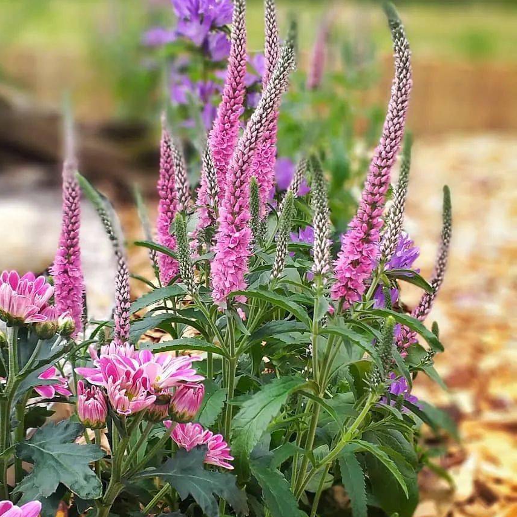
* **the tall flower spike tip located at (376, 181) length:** 148 mm
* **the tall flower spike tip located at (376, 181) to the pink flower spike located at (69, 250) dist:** 170 mm
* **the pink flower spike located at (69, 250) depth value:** 692 mm
